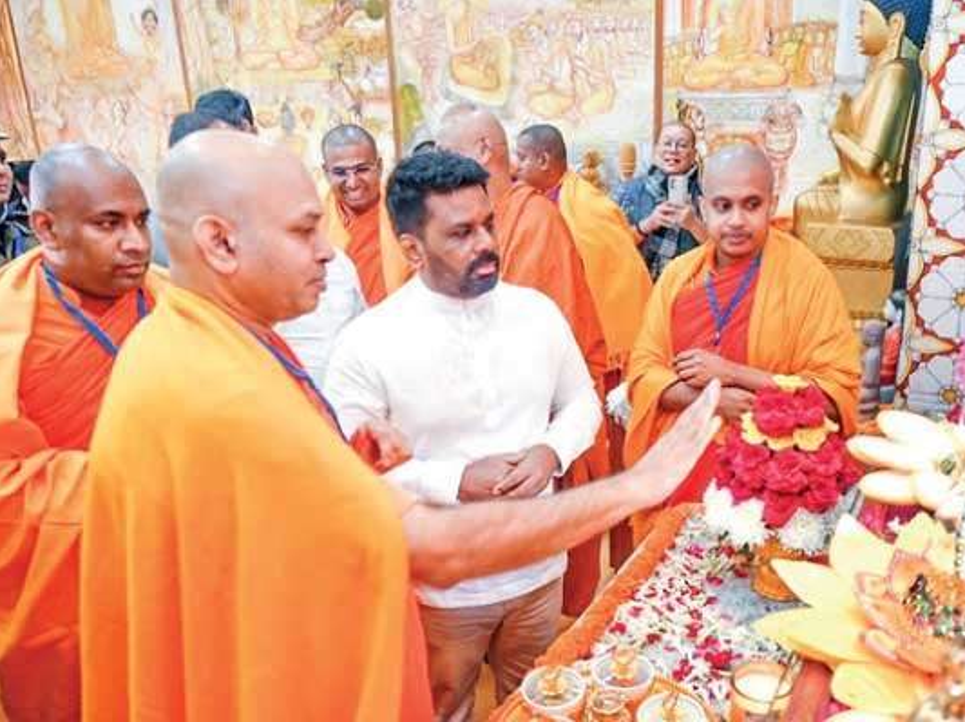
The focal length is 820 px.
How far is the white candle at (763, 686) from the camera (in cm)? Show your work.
Edge pixels: (733, 685), (787, 689)
Actual size ≈ 10.5 cm
Size in the image = √((787 − 733)² + (689 − 685)²) = 54 px
Distance = focal length × actual size ÷ size in the image = 820 × 10.5 ÷ 54 = 159.4 cm
